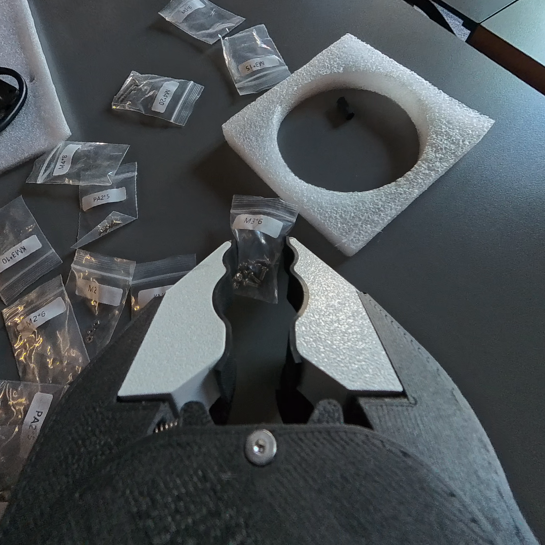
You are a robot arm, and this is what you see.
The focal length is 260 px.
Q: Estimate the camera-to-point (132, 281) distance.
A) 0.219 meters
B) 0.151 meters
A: B
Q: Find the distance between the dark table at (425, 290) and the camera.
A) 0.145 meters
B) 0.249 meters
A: A
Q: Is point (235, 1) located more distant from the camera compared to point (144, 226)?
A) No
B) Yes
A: B
